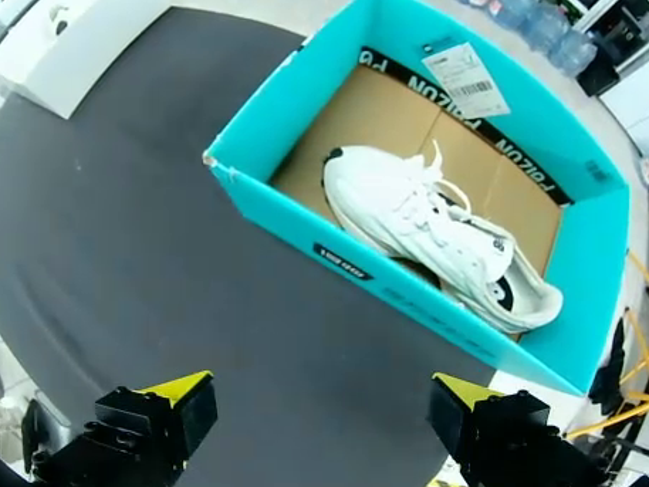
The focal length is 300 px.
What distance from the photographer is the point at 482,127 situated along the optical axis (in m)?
0.361

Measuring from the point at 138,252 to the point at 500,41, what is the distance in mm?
859

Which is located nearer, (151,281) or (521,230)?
(151,281)

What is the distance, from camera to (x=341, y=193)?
0.301m

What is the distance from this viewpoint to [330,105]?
1.221ft

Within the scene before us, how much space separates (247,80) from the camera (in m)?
0.380

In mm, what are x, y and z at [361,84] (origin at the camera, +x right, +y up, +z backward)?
(52, 225, -381)

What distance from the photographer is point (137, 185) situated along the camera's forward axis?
34.2 cm

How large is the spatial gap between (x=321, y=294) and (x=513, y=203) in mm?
302

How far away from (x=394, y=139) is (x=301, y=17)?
29.1 cm

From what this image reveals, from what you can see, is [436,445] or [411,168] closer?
[411,168]

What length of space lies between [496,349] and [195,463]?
1.246 feet

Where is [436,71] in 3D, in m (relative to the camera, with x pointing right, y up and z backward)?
(0.143, 0.225, -0.325)

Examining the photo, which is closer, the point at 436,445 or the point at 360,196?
the point at 360,196

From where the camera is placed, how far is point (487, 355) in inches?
10.84

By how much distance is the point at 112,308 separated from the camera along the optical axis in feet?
1.022

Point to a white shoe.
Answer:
(436, 236)

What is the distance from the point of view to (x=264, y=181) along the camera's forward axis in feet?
1.094
